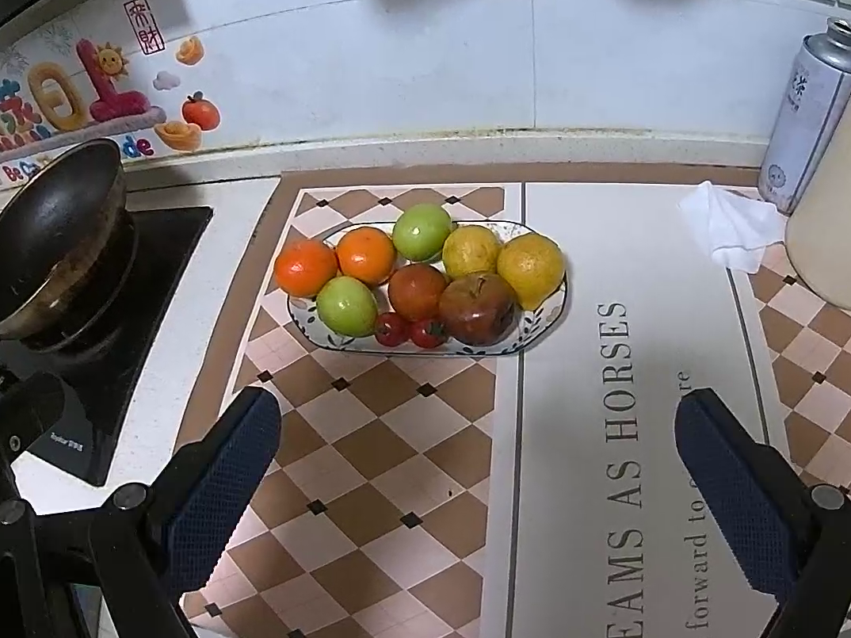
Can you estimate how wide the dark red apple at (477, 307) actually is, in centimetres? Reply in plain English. In reality, the dark red apple at (477, 307) is 6.3 centimetres wide.
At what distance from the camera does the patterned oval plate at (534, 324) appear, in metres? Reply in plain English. The z-distance from the camera to the patterned oval plate at (534, 324) is 0.440 metres.
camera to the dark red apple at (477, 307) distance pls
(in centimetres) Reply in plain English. In this image, the depth of the dark red apple at (477, 307) is roughly 40.2 centimetres.
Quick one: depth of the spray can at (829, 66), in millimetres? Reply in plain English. Measured from the camera, the spray can at (829, 66) is 373 millimetres away.
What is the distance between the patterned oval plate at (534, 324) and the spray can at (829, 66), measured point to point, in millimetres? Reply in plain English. The distance of the patterned oval plate at (534, 324) from the spray can at (829, 66) is about 399 millimetres.
